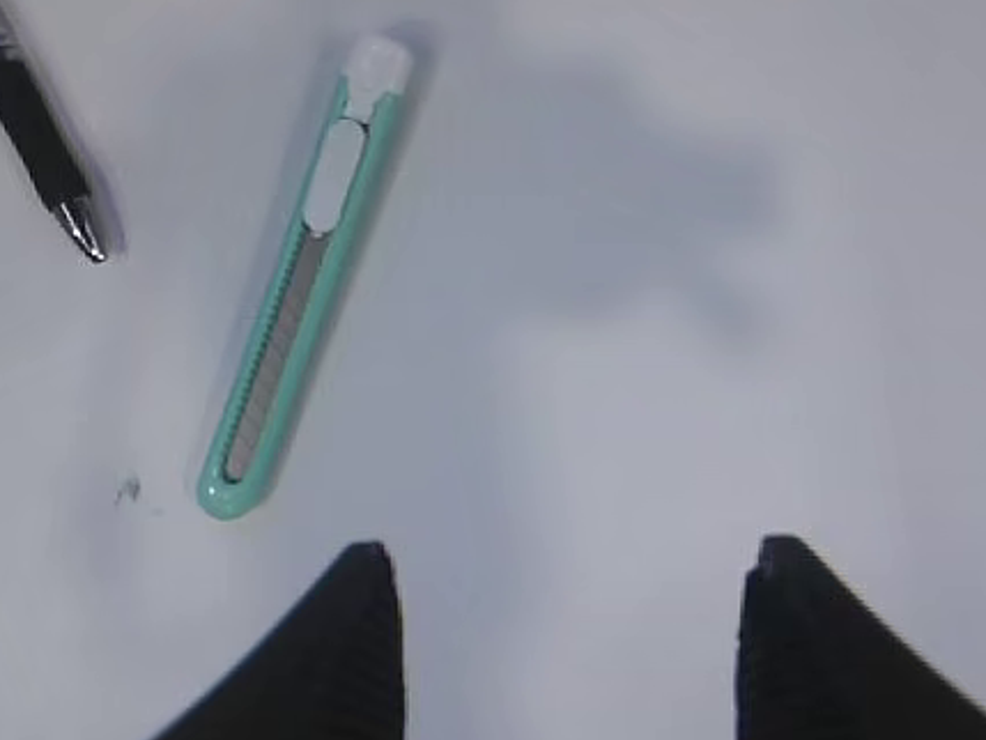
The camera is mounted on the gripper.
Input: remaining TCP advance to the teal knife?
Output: 165 mm
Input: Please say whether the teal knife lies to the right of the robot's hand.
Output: No
